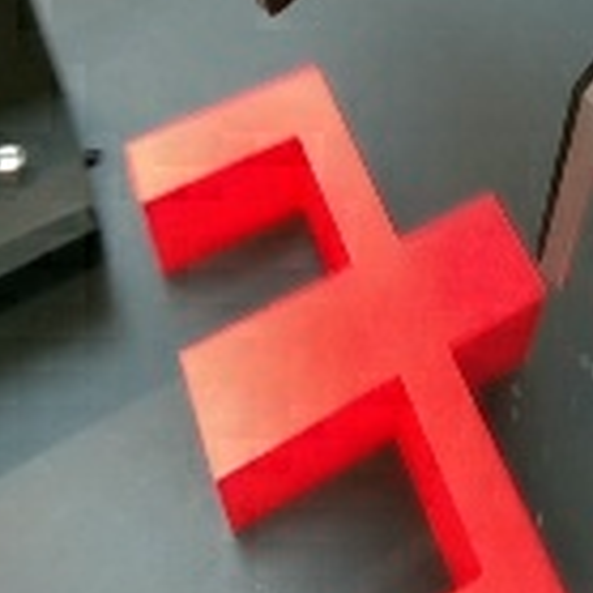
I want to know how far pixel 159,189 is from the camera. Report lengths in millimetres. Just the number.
211
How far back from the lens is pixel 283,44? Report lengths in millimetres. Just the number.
279
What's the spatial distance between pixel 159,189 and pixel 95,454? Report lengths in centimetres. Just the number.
6.2
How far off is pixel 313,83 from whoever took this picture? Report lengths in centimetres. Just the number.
22.7
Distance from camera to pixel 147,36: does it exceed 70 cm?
no
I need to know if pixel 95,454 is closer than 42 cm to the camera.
yes
